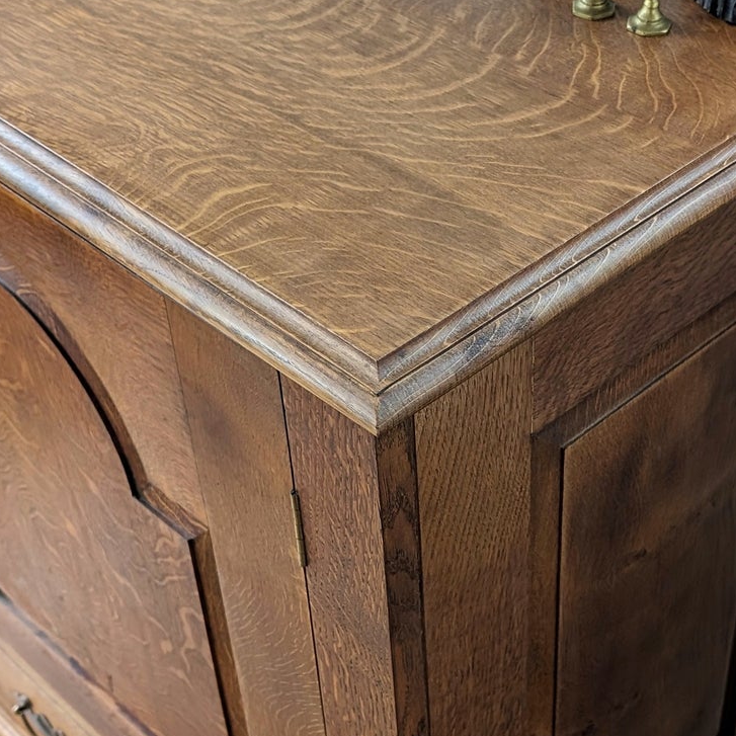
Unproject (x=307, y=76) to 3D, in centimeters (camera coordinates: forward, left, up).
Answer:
(78, 3, 16)

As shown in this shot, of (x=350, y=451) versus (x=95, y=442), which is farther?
(x=95, y=442)

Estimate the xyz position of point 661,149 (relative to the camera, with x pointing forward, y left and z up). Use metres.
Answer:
(0.71, -0.15, 0.11)

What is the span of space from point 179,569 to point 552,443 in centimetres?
27

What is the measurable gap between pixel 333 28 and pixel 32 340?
0.27 meters

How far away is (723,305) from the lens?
2.61ft

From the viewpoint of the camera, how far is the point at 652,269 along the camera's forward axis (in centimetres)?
71

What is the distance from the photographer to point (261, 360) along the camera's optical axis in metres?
0.68

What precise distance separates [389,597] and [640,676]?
0.33m

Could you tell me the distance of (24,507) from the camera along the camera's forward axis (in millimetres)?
1077

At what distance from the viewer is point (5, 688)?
1410mm

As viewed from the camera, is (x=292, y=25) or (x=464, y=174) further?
(x=292, y=25)

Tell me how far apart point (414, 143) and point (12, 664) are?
0.80 m

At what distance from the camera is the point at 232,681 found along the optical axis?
93 centimetres

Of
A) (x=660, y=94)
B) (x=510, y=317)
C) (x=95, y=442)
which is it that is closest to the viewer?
(x=510, y=317)

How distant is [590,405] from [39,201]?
30cm

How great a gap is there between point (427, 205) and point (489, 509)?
156 mm

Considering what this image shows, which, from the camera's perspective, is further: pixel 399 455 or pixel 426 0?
pixel 426 0

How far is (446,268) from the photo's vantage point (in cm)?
64

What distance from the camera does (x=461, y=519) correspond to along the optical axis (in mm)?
704

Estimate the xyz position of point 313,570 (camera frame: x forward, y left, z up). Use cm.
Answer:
(74, 3, -11)

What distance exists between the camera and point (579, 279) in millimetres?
647

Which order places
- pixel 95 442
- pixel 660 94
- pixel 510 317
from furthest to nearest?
pixel 95 442 > pixel 660 94 > pixel 510 317
